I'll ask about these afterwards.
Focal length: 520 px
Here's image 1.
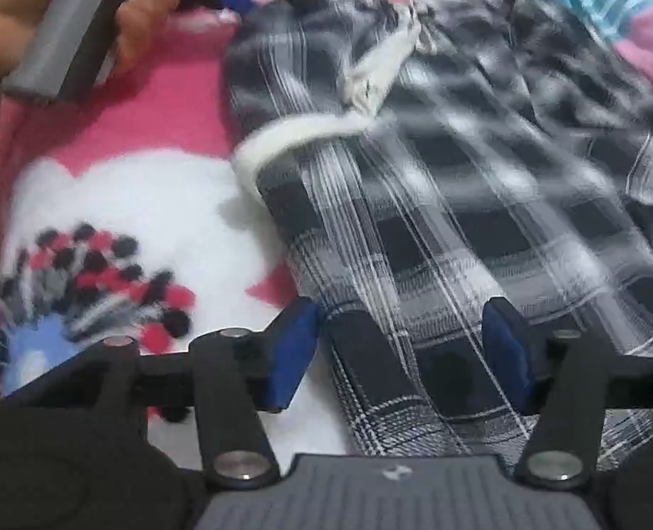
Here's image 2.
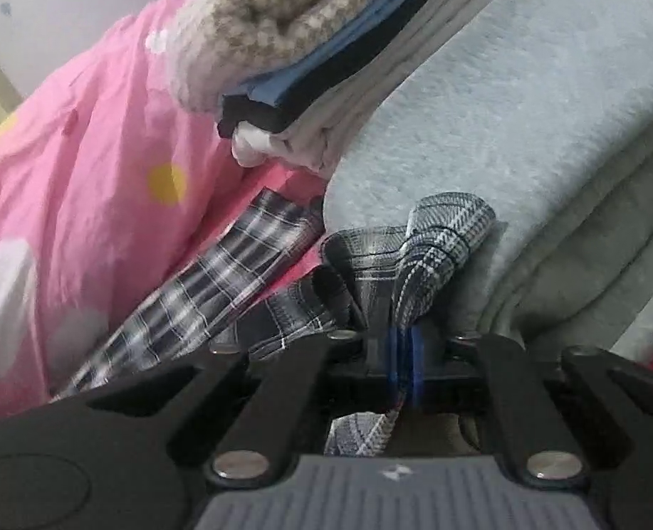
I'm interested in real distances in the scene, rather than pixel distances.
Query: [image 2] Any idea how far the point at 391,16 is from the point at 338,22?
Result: About 4cm
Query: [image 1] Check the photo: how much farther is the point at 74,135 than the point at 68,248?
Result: About 5cm
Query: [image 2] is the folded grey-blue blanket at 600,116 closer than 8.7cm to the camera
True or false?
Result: False
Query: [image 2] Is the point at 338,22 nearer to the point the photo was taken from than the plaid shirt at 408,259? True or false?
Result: False
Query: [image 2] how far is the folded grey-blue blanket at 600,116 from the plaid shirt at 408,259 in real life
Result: About 8cm
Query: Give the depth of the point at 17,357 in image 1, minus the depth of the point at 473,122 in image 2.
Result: -6cm
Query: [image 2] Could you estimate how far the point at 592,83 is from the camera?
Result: About 17cm
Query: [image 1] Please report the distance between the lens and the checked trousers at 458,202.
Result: About 24cm
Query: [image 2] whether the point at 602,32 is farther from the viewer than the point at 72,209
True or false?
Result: False
